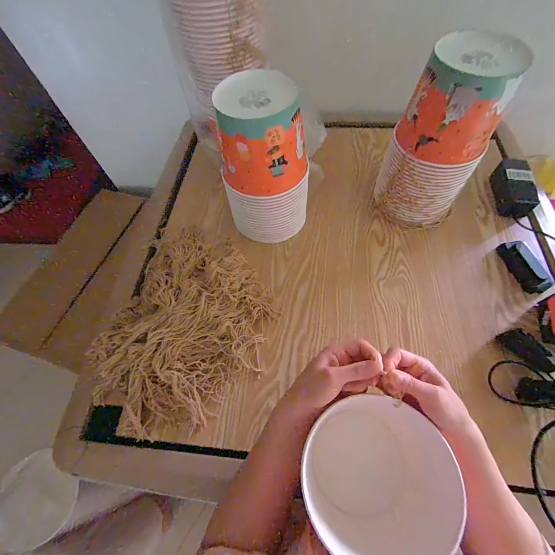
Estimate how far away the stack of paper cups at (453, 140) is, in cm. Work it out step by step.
Endpoints: (496, 32), (398, 221)
Actual size ≈ 38.8 cm
Size in the image = √((496 - 398)² + (221 - 32)²) = 213 px
Focal length ≈ 280 px
Distance = focal length × actual size / size in the image = 280 × 38.8 / 213 = 51.0 cm
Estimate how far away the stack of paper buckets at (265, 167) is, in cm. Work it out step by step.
Endpoints: (251, 69), (275, 243)
Actual size ≈ 32.7 cm
Size in the image = √((275 - 251)² + (243 - 69)²) = 176 px
Distance = focal length × actual size / size in the image = 280 × 32.7 / 176 = 52.0 cm
